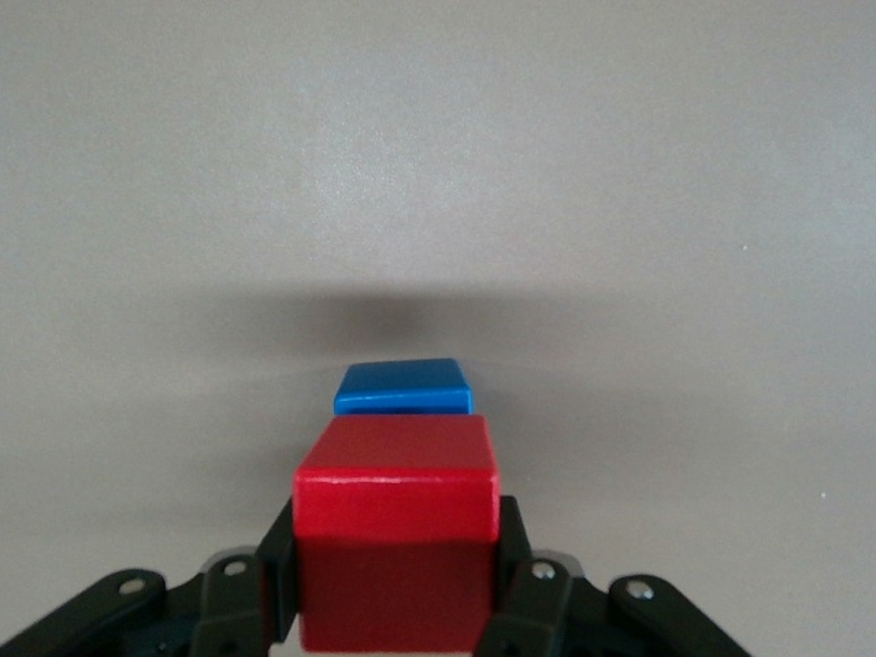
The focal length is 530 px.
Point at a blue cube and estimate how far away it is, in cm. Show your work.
Location: (405, 389)
Edge pixels: (338, 387), (469, 386)
Size in pixels = sqrt((469 - 338)^2 + (387 - 386)^2) = 131 px
Actual size: about 4.9 cm
Distance = focal length * actual size / size in pixels = 530 * 4.9 / 131 = 19.8 cm
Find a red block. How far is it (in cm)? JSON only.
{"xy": [397, 529], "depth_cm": 13.4}
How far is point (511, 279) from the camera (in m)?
0.232
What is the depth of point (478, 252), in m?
0.229
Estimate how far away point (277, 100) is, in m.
0.214
